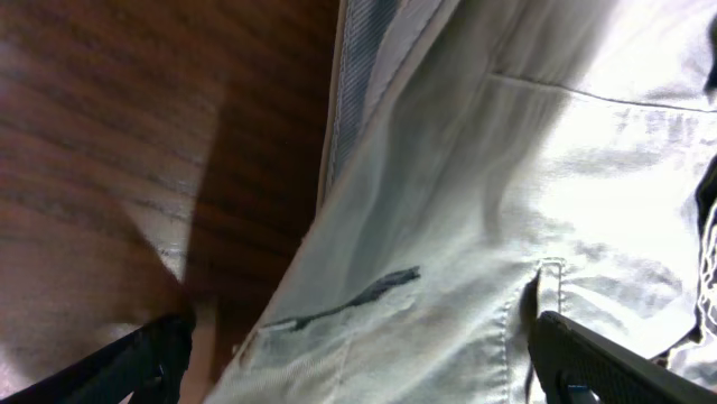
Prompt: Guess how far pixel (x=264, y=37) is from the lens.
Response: 3.1 in

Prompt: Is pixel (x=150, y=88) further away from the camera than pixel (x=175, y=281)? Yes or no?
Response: no

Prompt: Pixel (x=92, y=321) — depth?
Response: 3.5 in

